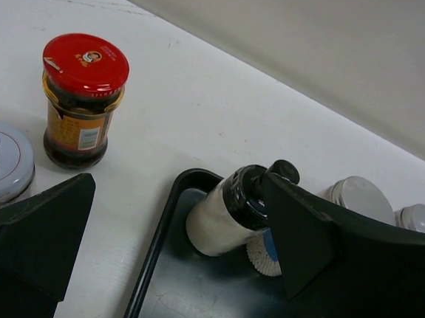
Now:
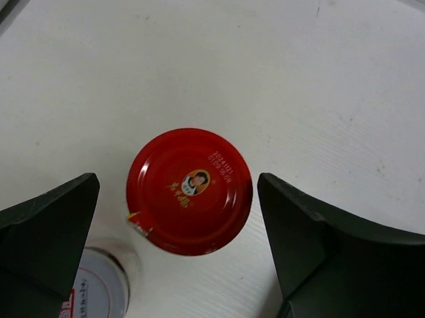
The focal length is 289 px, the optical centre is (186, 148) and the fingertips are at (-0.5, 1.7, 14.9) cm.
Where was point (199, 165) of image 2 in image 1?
[95, 49]
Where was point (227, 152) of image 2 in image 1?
[112, 47]
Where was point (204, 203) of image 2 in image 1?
[97, 67]
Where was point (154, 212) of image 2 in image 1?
[64, 63]
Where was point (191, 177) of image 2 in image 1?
[89, 54]
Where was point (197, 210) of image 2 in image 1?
[93, 69]
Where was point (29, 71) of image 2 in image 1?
out of view
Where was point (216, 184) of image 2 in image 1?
[106, 59]
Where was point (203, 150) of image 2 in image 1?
[97, 43]
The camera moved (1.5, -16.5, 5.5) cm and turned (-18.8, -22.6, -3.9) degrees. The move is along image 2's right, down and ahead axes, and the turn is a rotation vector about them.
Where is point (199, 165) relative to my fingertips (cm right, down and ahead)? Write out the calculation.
Match in image 1: (95, 49)
Lens distortion: small
Without the rotation = (95, 49) rotated by (18.8, 22.6, 3.9) degrees = (219, -72)
Shift in y = -72 − 165 = -237 px
Pixels from centre = -72 − 148 = -220 px
Depth = (focal length × move down − pixels from centre × move ahead) ÷ shift = (289 × (-16.5) − (-220) × 5.5) ÷ (-237) = (-4768.5 − (-1210)) ÷ (-237) = -3558.5 ÷ (-237) = 15.0 cm
Right of the camera = (x − centre x) × depth ÷ focal length = (199 − 186) × 15.0 ÷ 289 = 0.7 cm
Down from the camera = (y − centre y) × depth ÷ focal length = (165 − 148) × 15.0 ÷ 289 = 0.9 cm
From the fingertips = (right, down, depth) − fingertips = (0.7, 0.9, 15.0) − (-0.5, 1.7, 14.9) = (1.2, -0.8, 0.1) cm
Would the fingertips close on that exact spot? maybe
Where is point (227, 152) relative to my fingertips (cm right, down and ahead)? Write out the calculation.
Match in image 1: (112, 47)
Lens distortion: small
Without the rotation = (112, 47) rotated by (18.8, 22.6, 3.9) degrees = (238, -77)
Shift in y = -77 − 152 = -229 px
Pixels from centre = -77 − 148 = -225 px
Depth = (focal length × move down − pixels from centre × move ahead) ÷ shift = (289 × (-16.5) − (-225) × 5.5) ÷ (-229) = (-4768.5 − (-1237.5)) ÷ (-229) = -3531 ÷ (-229) = 15.4 cm
Right of the camera = (x − centre x) × depth ÷ focal length = (227 − 186) × 15.4 ÷ 289 = 2.2 cm
Down from the camera = (y − centre y) × depth ÷ focal length = (152 − 148) × 15.4 ÷ 289 = 0.2 cm
From the fingertips = (right, down, depth) − fingertips = (2.2, 0.2, 15.4) − (-0.5, 1.7, 14.9) = (2.7, -1.5, 0.5) cm
Would the fingertips close on that exact spot? maybe
